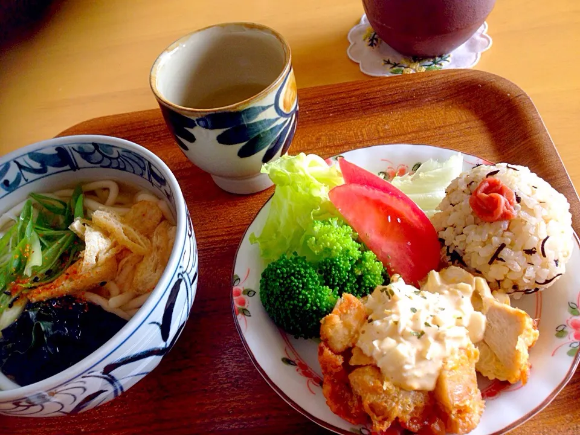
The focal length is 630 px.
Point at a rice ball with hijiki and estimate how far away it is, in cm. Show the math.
Pixel: (505, 227)
Edge pixels: (446, 191), (565, 263)
Apparent size = √((565 − 446)² + (263 − 191)²) = 139 px
Physical size ≈ 6.6 cm
Depth = focal length × physical size / apparent size = 630 × 6.6 / 139 = 29.9 cm
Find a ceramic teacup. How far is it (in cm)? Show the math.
Pixel: (229, 101)
Edge pixels: (211, 26), (251, 193)
Apparent size = √((251 − 211)² + (193 − 26)²) = 172 px
Physical size ≈ 9.5 cm
Depth = focal length × physical size / apparent size = 630 × 9.5 / 172 = 34.8 cm
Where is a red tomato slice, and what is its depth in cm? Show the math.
Pixel: (390, 229)
Edge pixels: (339, 185), (436, 269)
Apparent size = √((436 − 339)² + (269 − 185)²) = 128 px
Physical size ≈ 6.5 cm
Depth = focal length × physical size / apparent size = 630 × 6.5 / 128 = 32.0 cm
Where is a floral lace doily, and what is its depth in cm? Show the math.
Pixel: (401, 64)
Edge pixels: (347, 52), (488, 48)
Apparent size = √((488 − 347)² + (52 − 48)²) = 141 px
Physical size ≈ 10.6 cm
Depth = focal length × physical size / apparent size = 630 × 10.6 / 141 = 47.4 cm
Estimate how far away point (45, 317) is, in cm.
27.9
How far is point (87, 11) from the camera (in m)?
0.596
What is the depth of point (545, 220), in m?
0.297
